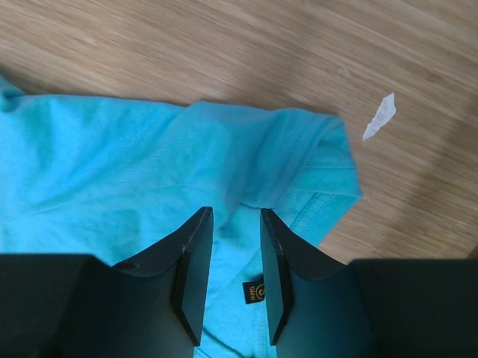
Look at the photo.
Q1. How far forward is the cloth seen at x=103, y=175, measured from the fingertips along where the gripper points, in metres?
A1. ~0.034 metres.

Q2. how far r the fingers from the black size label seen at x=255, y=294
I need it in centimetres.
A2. ~8.4 centimetres.

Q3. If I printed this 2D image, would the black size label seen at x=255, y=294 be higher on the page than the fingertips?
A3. No.

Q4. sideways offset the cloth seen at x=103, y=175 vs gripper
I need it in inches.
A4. Left 3.2 inches.

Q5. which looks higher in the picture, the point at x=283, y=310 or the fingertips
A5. The fingertips.

